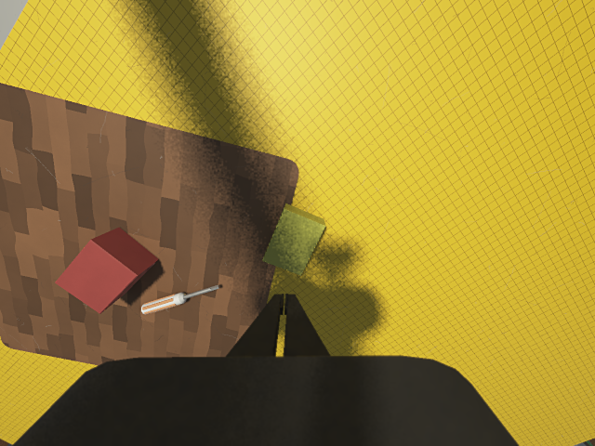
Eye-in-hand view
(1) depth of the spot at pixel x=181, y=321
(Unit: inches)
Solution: 11.0 in
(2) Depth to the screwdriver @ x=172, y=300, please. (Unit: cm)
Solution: 25.3 cm
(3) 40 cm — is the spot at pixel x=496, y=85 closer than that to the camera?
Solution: yes
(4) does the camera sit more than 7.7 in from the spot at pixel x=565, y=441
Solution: yes
